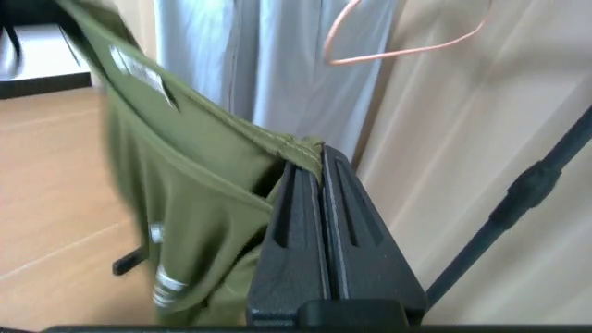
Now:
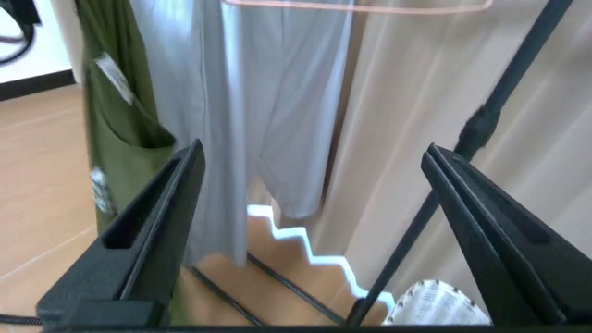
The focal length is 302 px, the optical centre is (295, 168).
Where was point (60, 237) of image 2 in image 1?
[59, 243]
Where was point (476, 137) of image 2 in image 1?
[530, 195]
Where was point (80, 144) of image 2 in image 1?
[90, 148]
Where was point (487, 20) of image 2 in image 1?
[535, 66]
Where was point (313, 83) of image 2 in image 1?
[338, 111]
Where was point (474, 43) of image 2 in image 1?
[517, 88]
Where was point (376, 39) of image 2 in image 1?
[411, 73]
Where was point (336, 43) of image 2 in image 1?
[368, 73]
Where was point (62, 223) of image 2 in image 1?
[63, 228]
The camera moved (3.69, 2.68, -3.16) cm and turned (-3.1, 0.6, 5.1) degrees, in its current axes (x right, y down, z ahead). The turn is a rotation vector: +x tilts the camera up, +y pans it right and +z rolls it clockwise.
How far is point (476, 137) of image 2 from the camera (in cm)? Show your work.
Match in image 1: (530, 195)
Lens distortion: small
Without the rotation = (530, 195) rotated by (3.1, -0.6, -5.1) degrees = (525, 158)
Disparity in x = 525 - 476 = 49 px
Pixels from centre = 525 - 295 = 230 px
Depth = (focal length * move right - pixels from centre * move ahead) / disparity = (302 * 3.69 - 230 * (-3.16)) / 49 = (1114.38 - (-726.8)) / 49 = 1841.18 / 49 = 37.6 cm
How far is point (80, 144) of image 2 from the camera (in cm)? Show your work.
Match in image 1: (90, 148)
Lens distortion: small
Without the rotation = (90, 148) rotated by (3.1, -0.6, -5.1) degrees = (83, 150)
Disparity in y = 150 - 144 = 6 px, too small to triangulate
Estimated depth ≈ 129.1 cm
